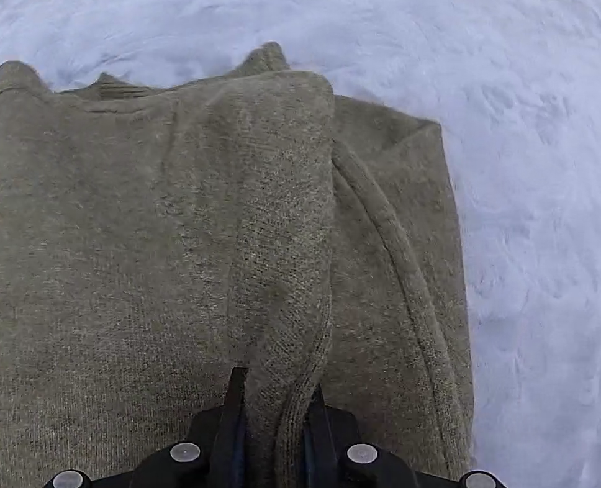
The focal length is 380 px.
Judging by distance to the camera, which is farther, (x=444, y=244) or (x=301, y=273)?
(x=444, y=244)

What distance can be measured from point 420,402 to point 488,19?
0.249 meters

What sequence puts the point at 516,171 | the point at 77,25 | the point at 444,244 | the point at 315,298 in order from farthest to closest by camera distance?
the point at 77,25 > the point at 516,171 > the point at 444,244 > the point at 315,298

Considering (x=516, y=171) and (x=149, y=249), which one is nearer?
(x=149, y=249)

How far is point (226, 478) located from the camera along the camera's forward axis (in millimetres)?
66

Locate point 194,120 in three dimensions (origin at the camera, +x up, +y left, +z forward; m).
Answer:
(0.051, 0.043, 0.147)

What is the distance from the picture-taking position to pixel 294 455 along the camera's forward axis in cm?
9.0

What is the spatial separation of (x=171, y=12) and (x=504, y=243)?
237mm

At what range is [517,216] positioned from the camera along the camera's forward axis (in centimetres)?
16.9

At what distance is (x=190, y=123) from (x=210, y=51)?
79mm

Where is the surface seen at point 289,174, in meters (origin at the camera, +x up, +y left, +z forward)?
(0.026, 0.004, 0.139)

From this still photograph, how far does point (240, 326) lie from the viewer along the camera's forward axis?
120mm

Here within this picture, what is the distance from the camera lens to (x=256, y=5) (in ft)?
0.686

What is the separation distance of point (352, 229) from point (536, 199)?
0.107 m

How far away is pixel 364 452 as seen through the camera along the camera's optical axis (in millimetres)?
74

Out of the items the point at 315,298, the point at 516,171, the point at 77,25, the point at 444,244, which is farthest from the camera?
the point at 77,25

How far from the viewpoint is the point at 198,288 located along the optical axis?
0.123 meters

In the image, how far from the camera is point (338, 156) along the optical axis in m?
0.162

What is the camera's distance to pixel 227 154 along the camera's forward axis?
0.460 feet

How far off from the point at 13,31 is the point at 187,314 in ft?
0.899

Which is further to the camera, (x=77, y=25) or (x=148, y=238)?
(x=77, y=25)

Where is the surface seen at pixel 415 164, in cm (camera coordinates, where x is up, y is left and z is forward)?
(3.6, -5.2, 16.6)

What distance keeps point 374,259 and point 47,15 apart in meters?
0.287
